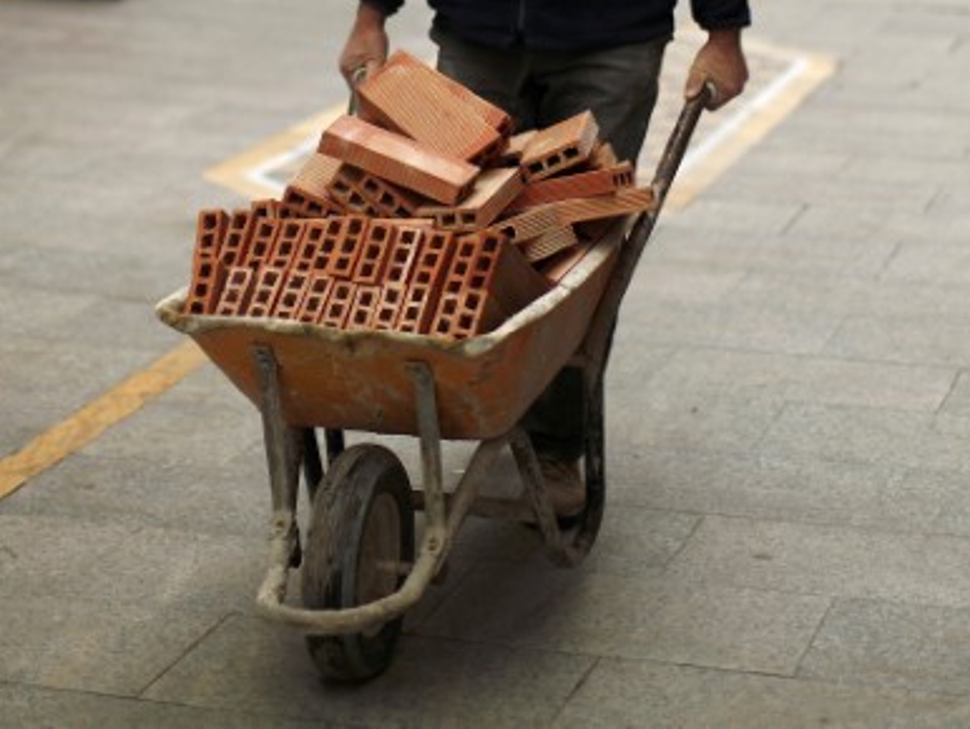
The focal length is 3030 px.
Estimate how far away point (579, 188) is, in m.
5.461
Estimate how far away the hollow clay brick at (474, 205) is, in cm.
529.3
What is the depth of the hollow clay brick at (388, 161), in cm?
534.4
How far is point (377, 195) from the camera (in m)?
5.359
